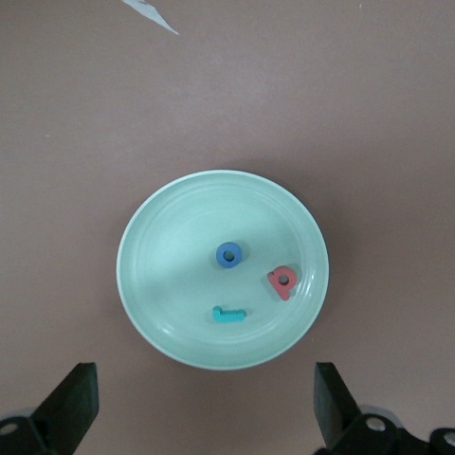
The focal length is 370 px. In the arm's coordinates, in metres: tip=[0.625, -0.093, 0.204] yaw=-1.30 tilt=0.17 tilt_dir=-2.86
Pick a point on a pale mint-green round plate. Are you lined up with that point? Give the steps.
Pale mint-green round plate: pixel (173, 282)
Going straight down, the gripper lands at: (219, 242)
Offset right in the picture ≈ -0.046 m
Offset up in the picture ≈ -0.040 m
Picture right, in the arm's axes = (cos(yaw), sin(yaw)) = (cos(-1.30), sin(-1.30)) = (0.267, -0.964)
Picture up, in the arm's axes = (-sin(yaw), cos(yaw)) = (0.964, 0.267)
Move = offset right × picture right + offset up × picture up = -0.046 × (0.267, -0.964) + (-0.040) × (0.964, 0.267) = (-0.051, 0.034) m
Target = tip + move = (0.625, -0.093) + (-0.051, 0.034) = (0.574, -0.059) m
Distance to move = √((-0.051)² + 0.034²) = 0.061 m
Lined up (within 0.02 m)? 0.061 ≥ 0.02, so no
